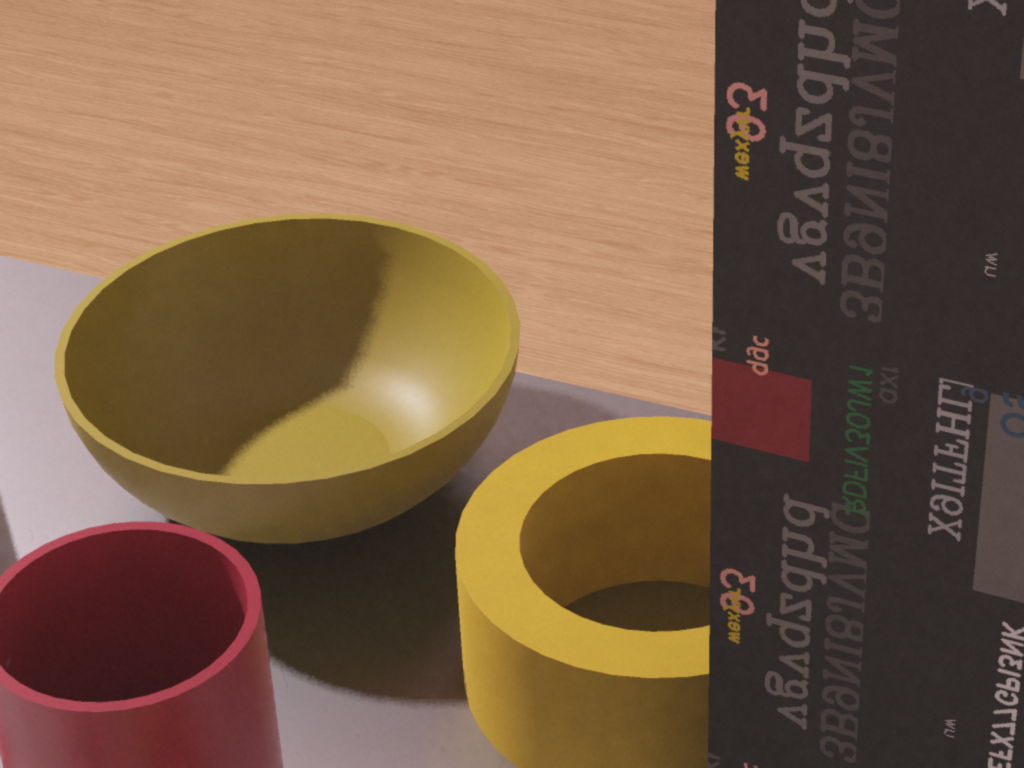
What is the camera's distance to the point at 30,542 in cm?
76.9

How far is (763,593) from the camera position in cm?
56.0

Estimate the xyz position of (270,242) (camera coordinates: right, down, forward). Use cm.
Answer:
(-7.9, -4.7, 82.0)

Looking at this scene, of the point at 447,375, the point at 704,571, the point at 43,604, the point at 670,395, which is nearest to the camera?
the point at 43,604

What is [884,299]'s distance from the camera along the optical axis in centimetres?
50.0

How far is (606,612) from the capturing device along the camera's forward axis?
0.732 metres

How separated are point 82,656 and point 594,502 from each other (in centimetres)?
17.3

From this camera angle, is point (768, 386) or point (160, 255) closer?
point (768, 386)

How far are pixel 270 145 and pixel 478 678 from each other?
83.60 inches

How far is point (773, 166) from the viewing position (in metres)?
0.494

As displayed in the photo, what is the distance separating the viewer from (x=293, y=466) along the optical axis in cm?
78.8

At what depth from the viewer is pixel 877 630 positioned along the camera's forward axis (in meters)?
0.552

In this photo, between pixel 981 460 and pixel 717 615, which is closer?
pixel 981 460

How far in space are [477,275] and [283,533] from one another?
11.5 cm

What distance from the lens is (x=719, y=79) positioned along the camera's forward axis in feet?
1.601

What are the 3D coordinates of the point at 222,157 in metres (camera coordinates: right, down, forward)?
(-0.319, -0.249, 2.745)

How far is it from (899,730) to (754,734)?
0.123ft
